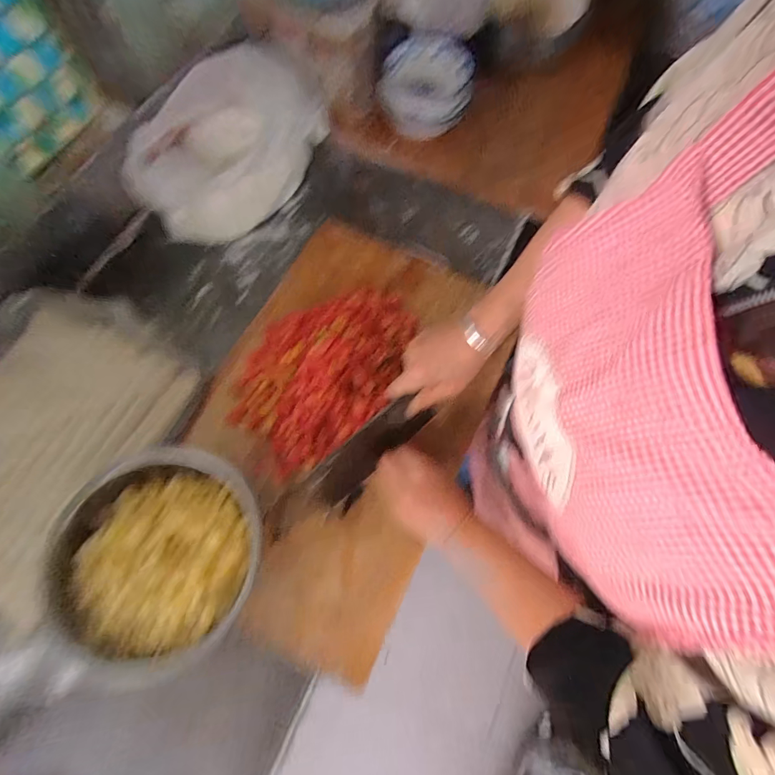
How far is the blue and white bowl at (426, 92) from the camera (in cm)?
68.5
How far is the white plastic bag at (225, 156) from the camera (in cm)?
64.6
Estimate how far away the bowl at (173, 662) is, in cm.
44.0
